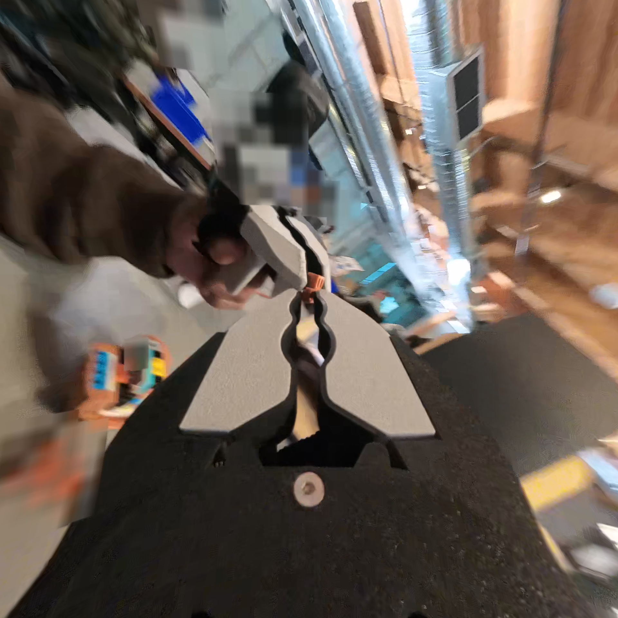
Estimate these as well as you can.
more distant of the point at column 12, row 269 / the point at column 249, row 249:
the point at column 12, row 269
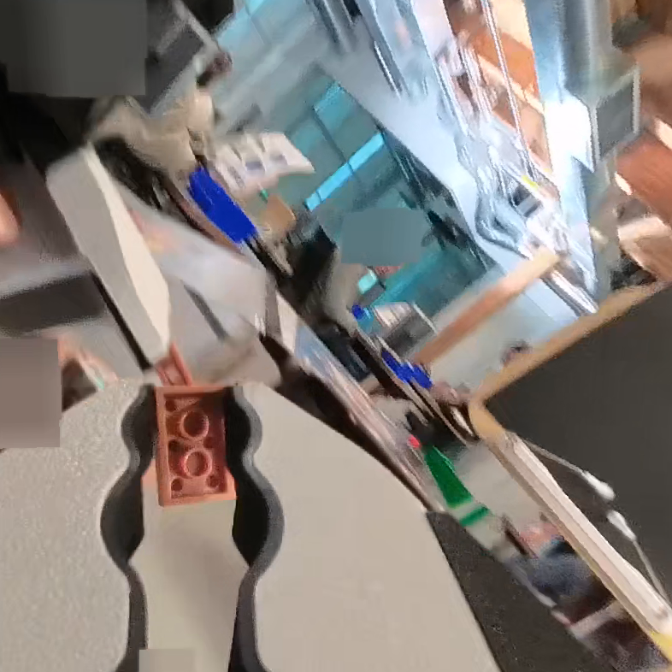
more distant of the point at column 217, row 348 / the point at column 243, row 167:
the point at column 243, row 167
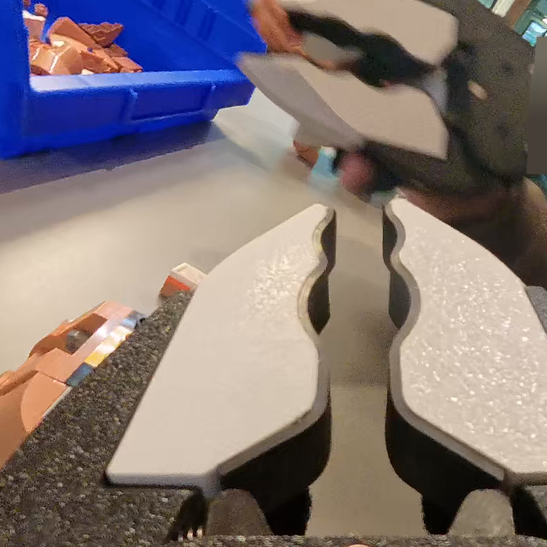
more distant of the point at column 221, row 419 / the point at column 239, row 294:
the point at column 239, row 294
